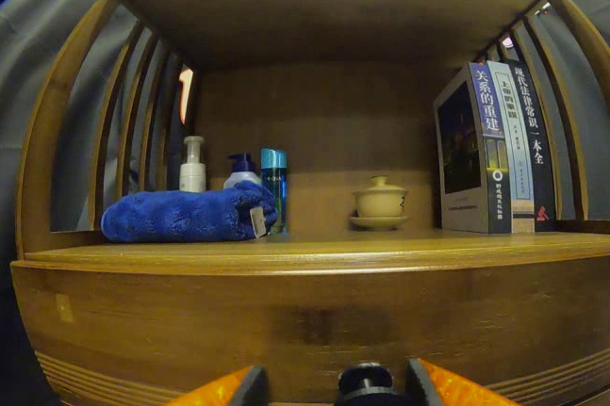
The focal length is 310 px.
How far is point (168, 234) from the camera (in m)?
0.281
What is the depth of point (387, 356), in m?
0.154
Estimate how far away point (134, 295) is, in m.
0.149
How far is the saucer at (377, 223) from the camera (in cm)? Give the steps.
Physical size ≈ 8.1 cm
Opposite edges: (352, 222), (402, 223)
Size in pixels = √((402 - 352)² + (223 - 222)²) = 50 px
Depth = focal length × physical size / size in pixels = 310 × 8.1 / 50 = 50.2 cm
